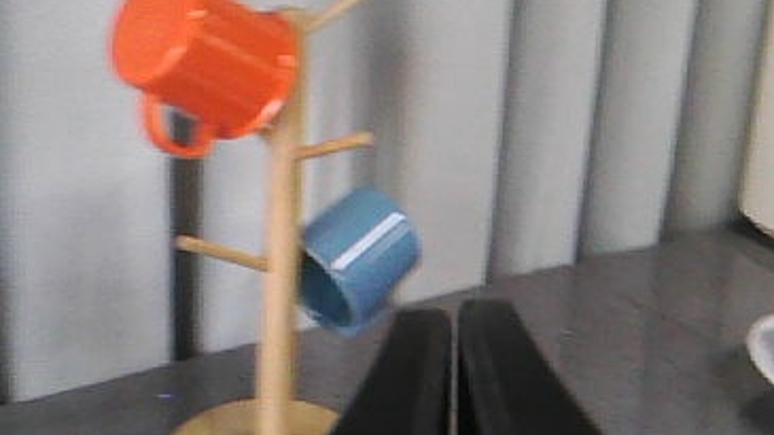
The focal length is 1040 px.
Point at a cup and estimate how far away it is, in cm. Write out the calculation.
Position in the image: (204, 56)
Edges: (113, 29), (277, 109)
Span in the image = √((277 - 113)² + (109 - 29)²) = 182 px
Actual span ≈ 8.9 cm
Distance = focal length × actual span / span in the image = 1040 × 8.9 / 182 = 50.9 cm
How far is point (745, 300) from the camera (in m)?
0.97
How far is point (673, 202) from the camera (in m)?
1.10
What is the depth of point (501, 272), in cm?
96.8
